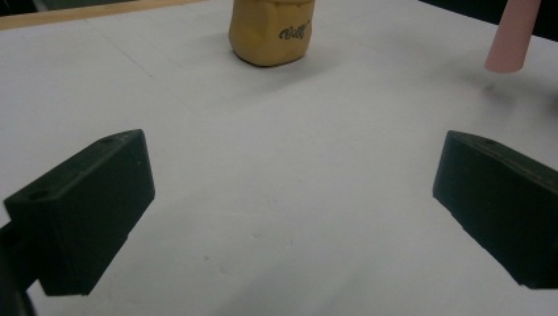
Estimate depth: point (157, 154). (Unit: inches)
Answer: 7.2 inches
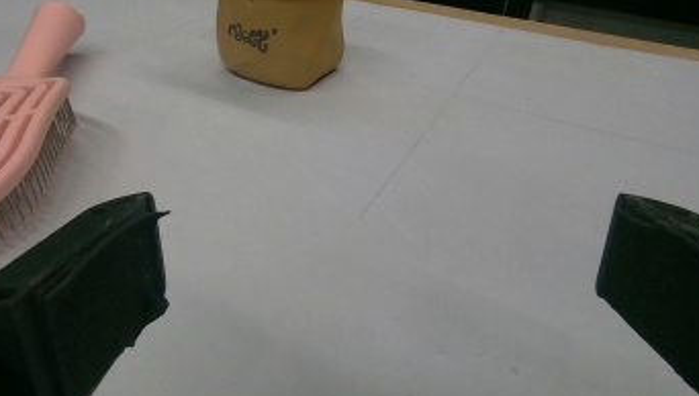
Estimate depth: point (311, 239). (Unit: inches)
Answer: 7.2 inches
